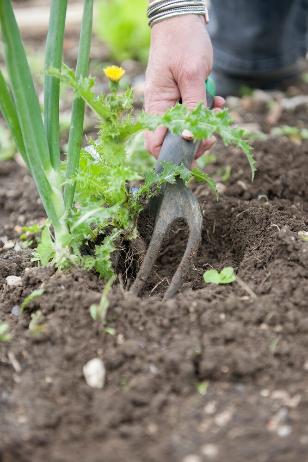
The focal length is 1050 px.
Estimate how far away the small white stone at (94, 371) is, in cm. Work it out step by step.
Endpoints: (94, 358), (94, 388)
Real size ~ 2.5 cm
Size in pixels = 388 - 358 = 30 px
Depth = focal length * real size / size in pixels = 1050 * 2.5 / 30 = 87.5 cm
